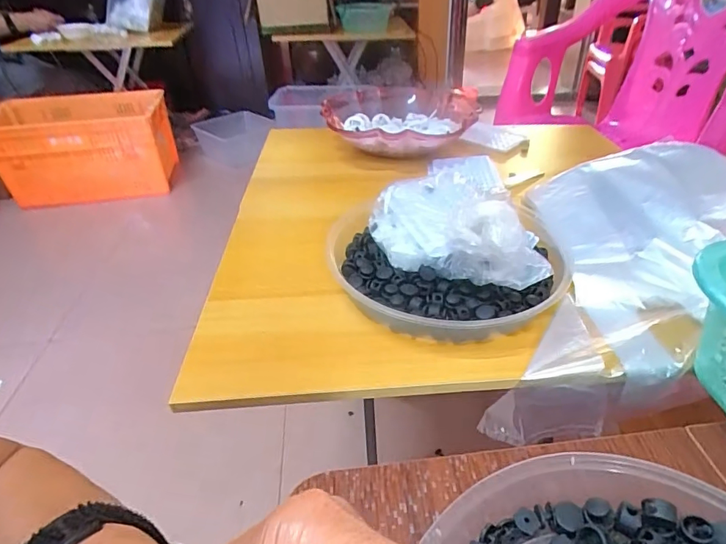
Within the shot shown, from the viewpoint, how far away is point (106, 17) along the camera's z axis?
1.754 metres

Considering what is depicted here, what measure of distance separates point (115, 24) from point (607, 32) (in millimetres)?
2315

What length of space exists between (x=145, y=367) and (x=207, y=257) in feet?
1.479

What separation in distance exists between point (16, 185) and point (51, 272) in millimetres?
310

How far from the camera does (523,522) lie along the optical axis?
0.247 meters

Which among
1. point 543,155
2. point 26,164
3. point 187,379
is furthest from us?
point 26,164

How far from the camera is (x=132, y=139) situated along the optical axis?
155.2 cm

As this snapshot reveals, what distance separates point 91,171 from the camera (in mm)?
1539

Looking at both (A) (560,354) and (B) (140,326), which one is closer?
(A) (560,354)

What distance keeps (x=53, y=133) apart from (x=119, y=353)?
74.8 cm

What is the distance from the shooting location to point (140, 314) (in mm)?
1708

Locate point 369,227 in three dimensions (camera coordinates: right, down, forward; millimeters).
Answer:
(8, -47, 485)

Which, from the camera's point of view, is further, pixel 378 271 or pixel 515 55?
pixel 515 55

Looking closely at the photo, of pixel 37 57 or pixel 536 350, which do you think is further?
pixel 37 57

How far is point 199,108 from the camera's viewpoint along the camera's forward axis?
2.177 m

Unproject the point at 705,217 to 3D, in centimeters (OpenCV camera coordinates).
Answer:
(35.2, -5.6, 43.8)

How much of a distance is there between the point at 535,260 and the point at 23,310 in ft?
5.862

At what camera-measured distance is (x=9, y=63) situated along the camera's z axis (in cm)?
177.3

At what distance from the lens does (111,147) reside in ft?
5.040

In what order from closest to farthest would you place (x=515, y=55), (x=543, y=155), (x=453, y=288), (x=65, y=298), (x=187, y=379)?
(x=187, y=379) → (x=453, y=288) → (x=543, y=155) → (x=515, y=55) → (x=65, y=298)

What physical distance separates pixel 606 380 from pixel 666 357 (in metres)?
0.054

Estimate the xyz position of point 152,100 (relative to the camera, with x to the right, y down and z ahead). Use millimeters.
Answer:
(-749, -618, 1704)

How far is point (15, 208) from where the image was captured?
5.404 feet
